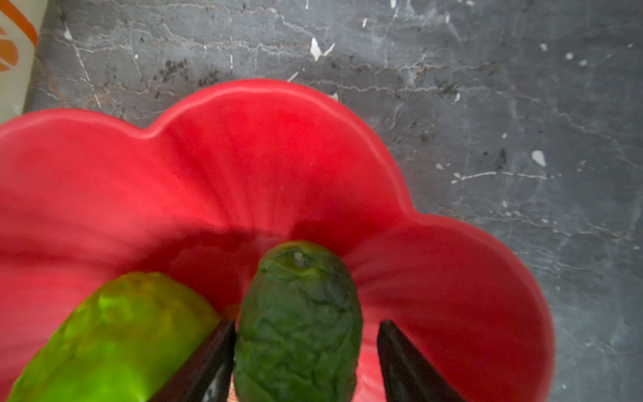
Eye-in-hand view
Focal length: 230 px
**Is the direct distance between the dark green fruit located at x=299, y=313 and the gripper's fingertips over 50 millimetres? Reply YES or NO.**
NO.

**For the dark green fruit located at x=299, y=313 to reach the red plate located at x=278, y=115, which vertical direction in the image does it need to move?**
Up.

